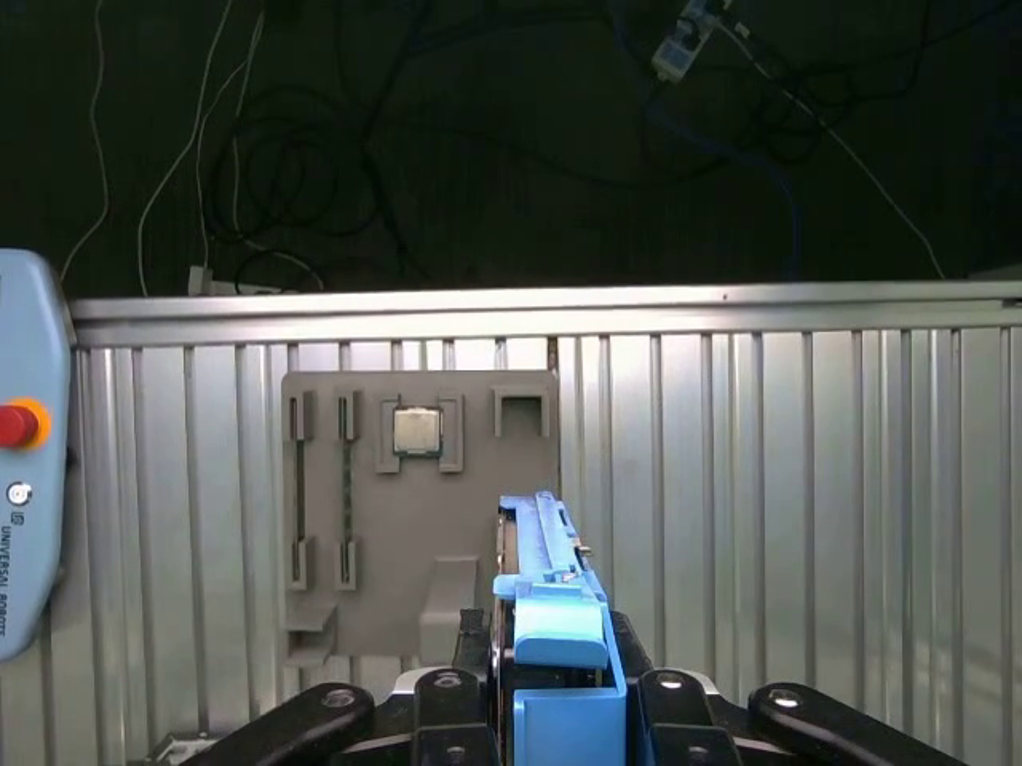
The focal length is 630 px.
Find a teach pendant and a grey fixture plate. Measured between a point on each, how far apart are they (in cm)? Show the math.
Teach pendant: pixel (24, 481), depth ~ 44.3 cm
Grey fixture plate: pixel (419, 511), depth ~ 47.5 cm
Difference in the image plane ~ 27.7 cm
Depth difference = 47.5 - 44.3 = 3.2 cm
Total distance = sqrt(difference in the image plane**2 + depth difference**2) = sqrt(27.7**2 + 3.2**2) = 27.9 cm
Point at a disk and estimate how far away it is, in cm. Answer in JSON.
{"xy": [551, 613], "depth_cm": 13.2}
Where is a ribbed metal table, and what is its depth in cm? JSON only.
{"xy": [767, 481], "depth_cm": 49.1}
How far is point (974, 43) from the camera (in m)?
1.335
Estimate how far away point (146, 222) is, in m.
1.293
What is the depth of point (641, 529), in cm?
48.9
